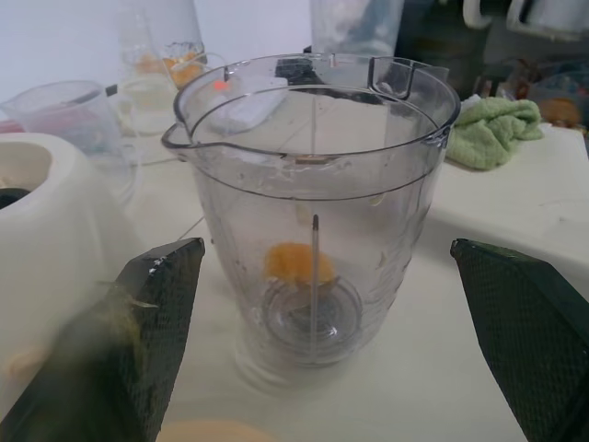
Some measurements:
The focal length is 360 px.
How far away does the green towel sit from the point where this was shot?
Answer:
44.8 centimetres
